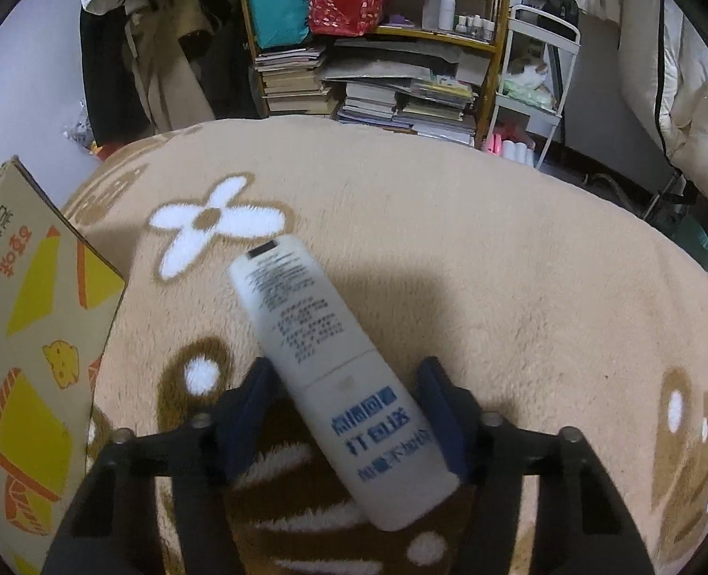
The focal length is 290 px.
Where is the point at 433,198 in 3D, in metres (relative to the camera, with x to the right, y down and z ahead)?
(0.050, -0.056, 0.173)

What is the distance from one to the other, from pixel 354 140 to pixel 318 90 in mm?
665

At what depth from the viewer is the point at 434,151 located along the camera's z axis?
20.5 cm

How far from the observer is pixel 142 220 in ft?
0.560

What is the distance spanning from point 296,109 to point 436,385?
0.901 m

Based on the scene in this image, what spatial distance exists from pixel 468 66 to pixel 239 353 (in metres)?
0.886

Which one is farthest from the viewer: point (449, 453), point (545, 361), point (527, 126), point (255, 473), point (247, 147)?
point (527, 126)

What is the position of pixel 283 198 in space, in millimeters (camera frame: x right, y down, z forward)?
(-44, -56, 173)

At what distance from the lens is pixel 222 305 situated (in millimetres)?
132

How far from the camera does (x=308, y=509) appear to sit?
0.294ft

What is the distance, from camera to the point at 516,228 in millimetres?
161

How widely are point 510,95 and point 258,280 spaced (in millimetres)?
799

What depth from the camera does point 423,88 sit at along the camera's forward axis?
25.98 inches

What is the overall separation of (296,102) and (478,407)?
0.907m

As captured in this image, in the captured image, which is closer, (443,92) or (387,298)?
(387,298)

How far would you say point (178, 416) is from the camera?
0.104 m

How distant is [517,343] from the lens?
0.123 meters

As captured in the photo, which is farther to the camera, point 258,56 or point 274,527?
point 258,56

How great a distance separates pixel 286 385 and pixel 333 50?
0.893m

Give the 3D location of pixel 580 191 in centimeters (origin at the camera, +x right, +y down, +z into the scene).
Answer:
(20.4, -8.6, 19.2)

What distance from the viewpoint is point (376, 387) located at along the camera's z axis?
99 millimetres

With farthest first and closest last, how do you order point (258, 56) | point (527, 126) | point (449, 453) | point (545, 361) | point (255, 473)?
point (527, 126)
point (258, 56)
point (545, 361)
point (255, 473)
point (449, 453)

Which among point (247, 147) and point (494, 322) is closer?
point (494, 322)
